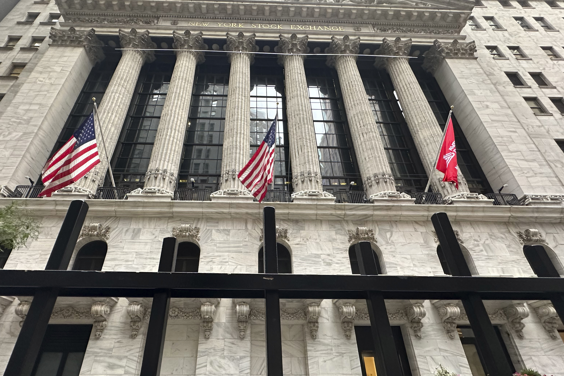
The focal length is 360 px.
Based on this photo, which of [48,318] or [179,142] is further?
[179,142]

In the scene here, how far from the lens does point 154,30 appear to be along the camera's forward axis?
2892 cm

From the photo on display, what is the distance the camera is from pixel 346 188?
23.6 meters

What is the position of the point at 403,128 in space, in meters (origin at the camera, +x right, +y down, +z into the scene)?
(9.23, -4.59, 27.90)

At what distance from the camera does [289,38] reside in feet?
96.0

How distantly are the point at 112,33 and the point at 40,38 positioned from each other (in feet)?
30.0

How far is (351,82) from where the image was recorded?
27375 mm

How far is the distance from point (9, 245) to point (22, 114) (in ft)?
39.1

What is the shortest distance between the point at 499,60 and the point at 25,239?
132ft

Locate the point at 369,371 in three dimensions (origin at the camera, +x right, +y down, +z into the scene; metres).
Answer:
(3.58, 7.61, 15.28)

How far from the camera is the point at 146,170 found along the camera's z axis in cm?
2346

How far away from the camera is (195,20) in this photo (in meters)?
30.2

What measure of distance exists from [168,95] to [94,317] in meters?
15.8

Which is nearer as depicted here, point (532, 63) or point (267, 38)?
point (267, 38)

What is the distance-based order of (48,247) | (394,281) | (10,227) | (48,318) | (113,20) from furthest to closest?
1. (113,20)
2. (48,247)
3. (10,227)
4. (394,281)
5. (48,318)

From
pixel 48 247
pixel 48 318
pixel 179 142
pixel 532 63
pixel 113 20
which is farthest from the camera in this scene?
pixel 532 63

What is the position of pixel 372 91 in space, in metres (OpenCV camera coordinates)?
(7.71, -8.27, 31.00)

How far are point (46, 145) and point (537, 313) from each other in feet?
94.4

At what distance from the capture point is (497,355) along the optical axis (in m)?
2.95

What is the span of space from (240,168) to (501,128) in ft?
59.1

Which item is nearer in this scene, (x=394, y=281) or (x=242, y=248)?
(x=394, y=281)

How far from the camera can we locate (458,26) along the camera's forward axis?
32.6m

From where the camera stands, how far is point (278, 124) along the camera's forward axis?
27.0 m
